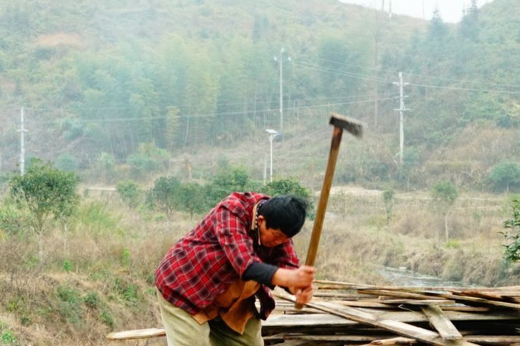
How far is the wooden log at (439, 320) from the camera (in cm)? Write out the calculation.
Edge pixels: (426, 305), (456, 340)
True size ≈ 35.4 cm
Apparent size = √((456 − 426)² + (340 − 305)²) = 46 px
Focal length ≈ 930 px
Depth = focal length × true size ÷ apparent size = 930 × 35.4 ÷ 46 = 715.7 cm
